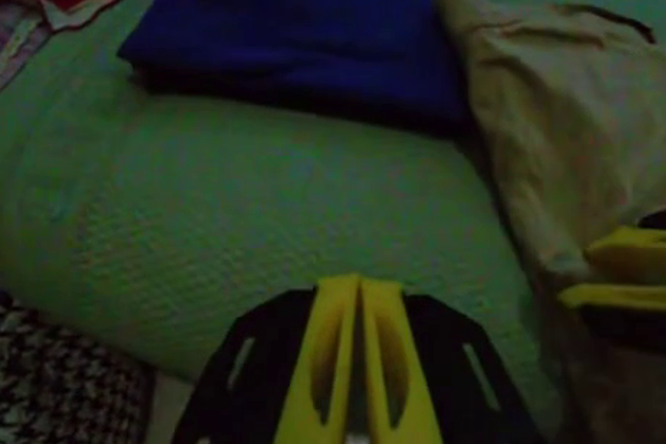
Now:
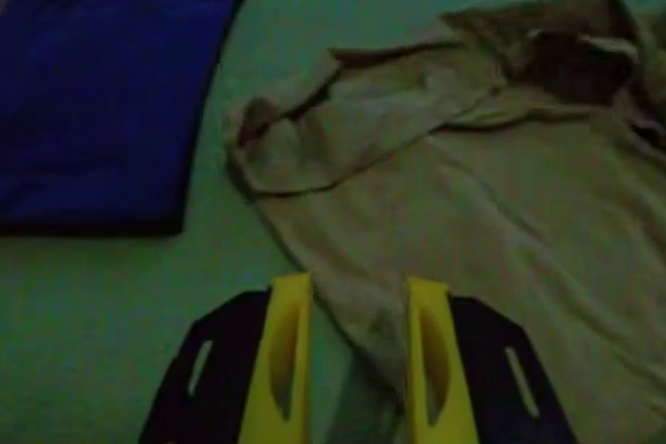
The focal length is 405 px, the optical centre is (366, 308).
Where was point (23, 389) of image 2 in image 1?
[282, 251]
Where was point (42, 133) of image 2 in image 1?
[313, 17]
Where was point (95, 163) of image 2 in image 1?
[381, 56]
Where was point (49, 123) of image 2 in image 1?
[320, 11]
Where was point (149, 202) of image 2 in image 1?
[442, 101]
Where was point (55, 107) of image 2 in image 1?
out of view
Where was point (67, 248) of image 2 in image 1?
[339, 126]
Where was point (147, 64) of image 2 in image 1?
out of view
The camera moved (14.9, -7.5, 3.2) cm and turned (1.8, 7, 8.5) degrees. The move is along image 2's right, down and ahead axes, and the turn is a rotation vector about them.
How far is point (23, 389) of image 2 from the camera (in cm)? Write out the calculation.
Match in image 1: (282, 251)
Lens distortion: too large to triangulate
Depth by eye ≈ 22.0 cm
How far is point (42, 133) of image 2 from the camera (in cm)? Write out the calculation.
Match in image 1: (313, 17)
Lens distortion: too large to triangulate
Depth by eye ≈ 24.6 cm
